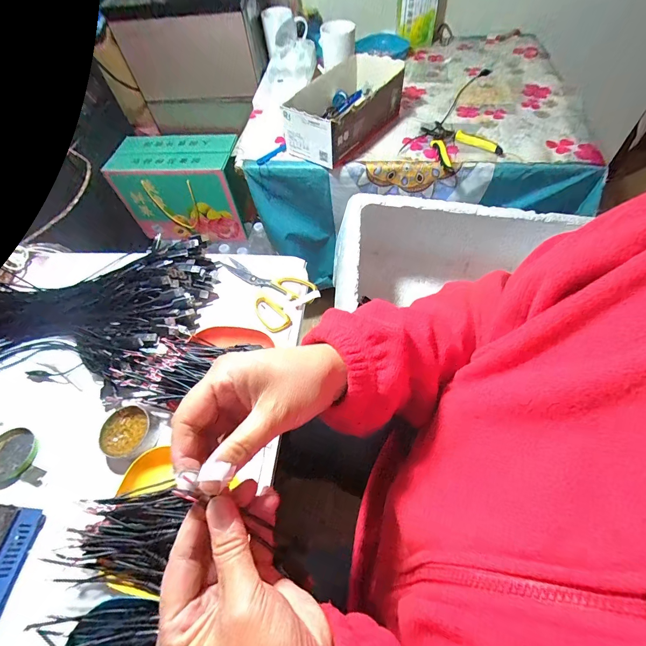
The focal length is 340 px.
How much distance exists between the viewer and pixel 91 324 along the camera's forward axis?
1.640 feet

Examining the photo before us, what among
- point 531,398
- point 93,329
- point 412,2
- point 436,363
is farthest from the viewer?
point 412,2

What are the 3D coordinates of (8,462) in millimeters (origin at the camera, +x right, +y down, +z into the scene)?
(-405, 180, 434)

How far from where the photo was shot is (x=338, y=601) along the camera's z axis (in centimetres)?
44.3

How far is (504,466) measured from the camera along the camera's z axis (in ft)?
0.716

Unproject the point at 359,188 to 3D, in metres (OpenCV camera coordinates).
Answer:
(0.078, -0.285, 0.710)

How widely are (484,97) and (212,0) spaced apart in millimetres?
693

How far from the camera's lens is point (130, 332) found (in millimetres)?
477

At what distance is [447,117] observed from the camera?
71.7 centimetres

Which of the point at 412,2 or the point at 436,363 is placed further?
the point at 412,2

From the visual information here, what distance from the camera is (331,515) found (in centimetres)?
49.8

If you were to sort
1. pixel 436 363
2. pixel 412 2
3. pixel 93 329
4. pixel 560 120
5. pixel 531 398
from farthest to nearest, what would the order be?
pixel 412 2, pixel 560 120, pixel 93 329, pixel 436 363, pixel 531 398

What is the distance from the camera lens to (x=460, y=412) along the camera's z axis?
261mm

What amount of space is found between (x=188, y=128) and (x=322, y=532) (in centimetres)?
104.4

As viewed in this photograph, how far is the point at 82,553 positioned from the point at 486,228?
771 millimetres

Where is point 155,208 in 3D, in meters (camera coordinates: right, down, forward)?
(-0.463, -0.316, 0.929)

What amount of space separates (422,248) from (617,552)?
68.9cm

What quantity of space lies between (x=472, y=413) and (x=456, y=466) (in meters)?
0.041

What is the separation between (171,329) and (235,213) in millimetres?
548

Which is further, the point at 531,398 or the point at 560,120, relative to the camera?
the point at 560,120

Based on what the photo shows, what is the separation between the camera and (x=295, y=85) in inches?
30.21

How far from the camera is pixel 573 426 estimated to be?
0.638 ft

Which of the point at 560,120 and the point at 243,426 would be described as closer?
the point at 243,426
